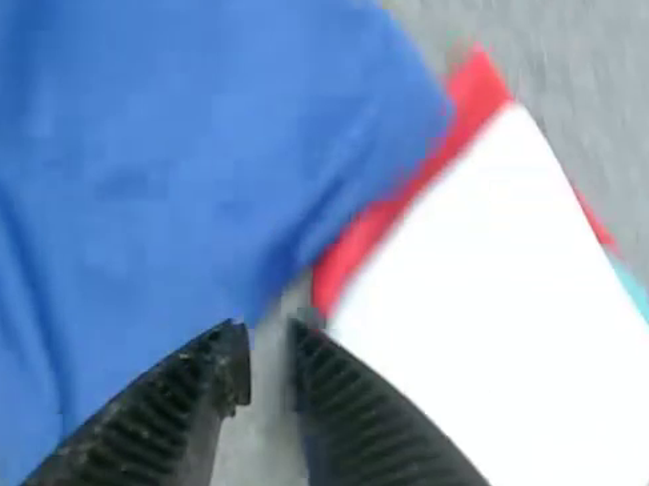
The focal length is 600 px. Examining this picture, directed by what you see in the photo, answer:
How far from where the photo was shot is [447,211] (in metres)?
0.241

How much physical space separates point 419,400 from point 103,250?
0.418 ft

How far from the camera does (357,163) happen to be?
0.256 metres

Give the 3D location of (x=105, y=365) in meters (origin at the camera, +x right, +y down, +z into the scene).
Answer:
(-0.081, 0.046, 0.220)

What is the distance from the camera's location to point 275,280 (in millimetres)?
254

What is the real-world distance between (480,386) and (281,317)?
0.085 metres

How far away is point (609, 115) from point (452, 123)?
0.432 feet

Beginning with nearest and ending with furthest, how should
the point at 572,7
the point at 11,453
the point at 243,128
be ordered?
the point at 11,453 → the point at 243,128 → the point at 572,7

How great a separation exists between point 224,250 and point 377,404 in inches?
5.81

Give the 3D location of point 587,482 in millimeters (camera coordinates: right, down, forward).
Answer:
(113, 104, 267)

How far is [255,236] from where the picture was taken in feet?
0.812

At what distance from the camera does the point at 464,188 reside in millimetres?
248

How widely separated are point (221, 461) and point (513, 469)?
0.120m

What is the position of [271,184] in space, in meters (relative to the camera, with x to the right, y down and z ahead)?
(-0.022, -0.024, 0.245)

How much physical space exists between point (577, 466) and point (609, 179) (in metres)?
0.175

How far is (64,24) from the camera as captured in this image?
0.682 feet

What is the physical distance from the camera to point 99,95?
0.705ft

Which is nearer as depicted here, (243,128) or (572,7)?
(243,128)

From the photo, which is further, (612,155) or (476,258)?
(612,155)

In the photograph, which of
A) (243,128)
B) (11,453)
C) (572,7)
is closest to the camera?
(11,453)

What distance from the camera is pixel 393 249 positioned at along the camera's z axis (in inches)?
8.98

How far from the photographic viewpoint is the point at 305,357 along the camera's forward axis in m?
0.123
